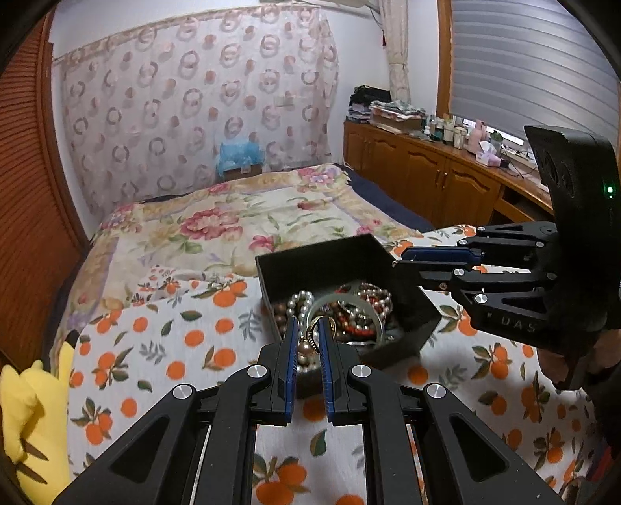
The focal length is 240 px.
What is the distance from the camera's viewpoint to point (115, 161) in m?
1.338

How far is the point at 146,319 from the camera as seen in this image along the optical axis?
226mm

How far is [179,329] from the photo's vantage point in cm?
22.3

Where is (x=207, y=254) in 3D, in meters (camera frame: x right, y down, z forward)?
(-0.353, 0.003, 0.778)

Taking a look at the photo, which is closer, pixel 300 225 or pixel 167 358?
pixel 167 358

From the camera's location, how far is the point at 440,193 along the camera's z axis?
4.357 feet

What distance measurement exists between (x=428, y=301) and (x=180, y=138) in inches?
77.63

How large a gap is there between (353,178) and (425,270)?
49.98 inches

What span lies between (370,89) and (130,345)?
2244mm

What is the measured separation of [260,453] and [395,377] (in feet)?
0.436

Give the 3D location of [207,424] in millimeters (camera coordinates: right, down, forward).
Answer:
(-35, 57, 61)

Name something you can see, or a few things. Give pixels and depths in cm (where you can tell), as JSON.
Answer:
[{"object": "pearl", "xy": [305, 348], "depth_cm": 18.4}, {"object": "open black box", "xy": [403, 327], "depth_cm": 22.3}, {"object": "pale green bangle", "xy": [348, 307]}, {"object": "orange-print cloth", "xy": [183, 342], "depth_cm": 21.0}]

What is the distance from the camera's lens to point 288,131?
1.859m

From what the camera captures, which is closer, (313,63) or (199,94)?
(199,94)

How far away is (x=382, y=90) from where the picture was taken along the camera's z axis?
171.0 cm

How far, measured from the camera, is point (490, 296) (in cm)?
9.7

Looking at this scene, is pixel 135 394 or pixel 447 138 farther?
pixel 447 138

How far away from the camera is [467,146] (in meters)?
1.282
